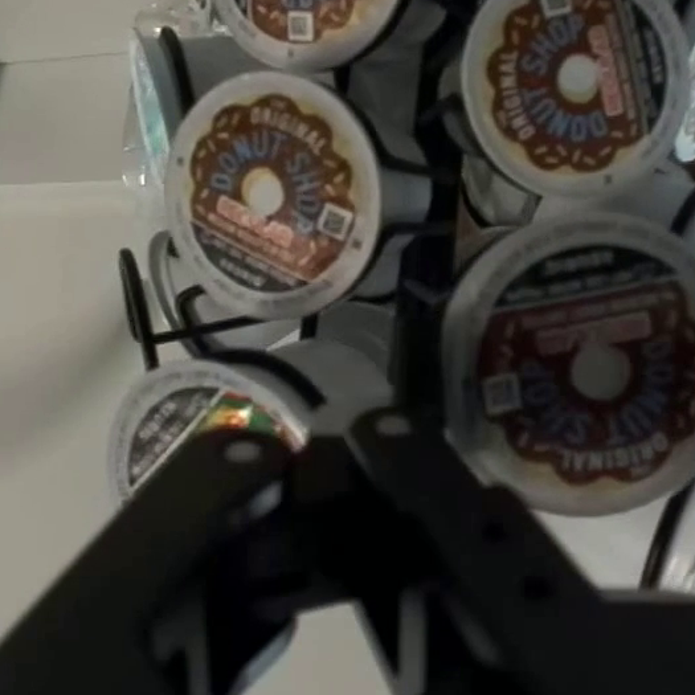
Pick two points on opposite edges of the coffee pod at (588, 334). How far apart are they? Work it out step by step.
True span ≈ 5.0 cm
Edges: (588, 211), (588, 515)
Apparent span = 515 - 211 = 304 px
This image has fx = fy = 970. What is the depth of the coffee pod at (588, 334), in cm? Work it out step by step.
Depth = focal length · true span / apparent span = 970 · 5.0 / 304 = 16.0 cm
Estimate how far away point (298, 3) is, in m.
0.191
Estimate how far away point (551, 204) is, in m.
0.183
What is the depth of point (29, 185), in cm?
70.3
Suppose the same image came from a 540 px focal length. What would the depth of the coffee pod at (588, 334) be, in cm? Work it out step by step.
Depth = focal length · true span / apparent span = 540 · 5.0 / 304 = 8.9 cm
